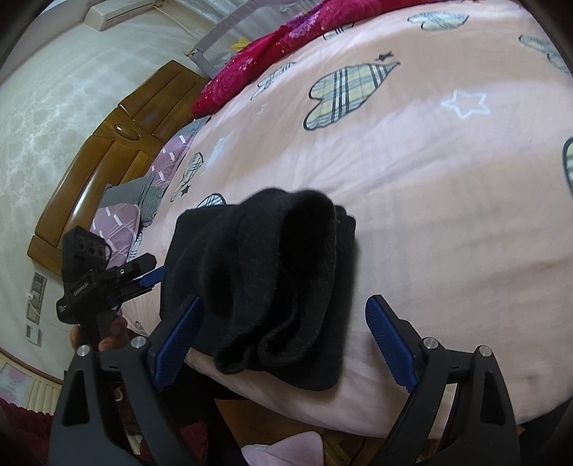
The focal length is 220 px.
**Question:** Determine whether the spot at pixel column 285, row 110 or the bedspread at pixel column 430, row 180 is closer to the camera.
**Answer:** the bedspread at pixel column 430, row 180

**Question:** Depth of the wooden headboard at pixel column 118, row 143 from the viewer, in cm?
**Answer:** approx. 92.7 centimeters

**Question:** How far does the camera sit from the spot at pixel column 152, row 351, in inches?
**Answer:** approx. 2.5 inches

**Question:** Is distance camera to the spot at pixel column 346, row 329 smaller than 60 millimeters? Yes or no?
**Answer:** no

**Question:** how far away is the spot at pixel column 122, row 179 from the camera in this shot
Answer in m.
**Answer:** approx. 0.932 meters

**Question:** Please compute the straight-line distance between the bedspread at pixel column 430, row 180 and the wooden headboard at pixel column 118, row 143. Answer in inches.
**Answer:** approx. 55.9 inches

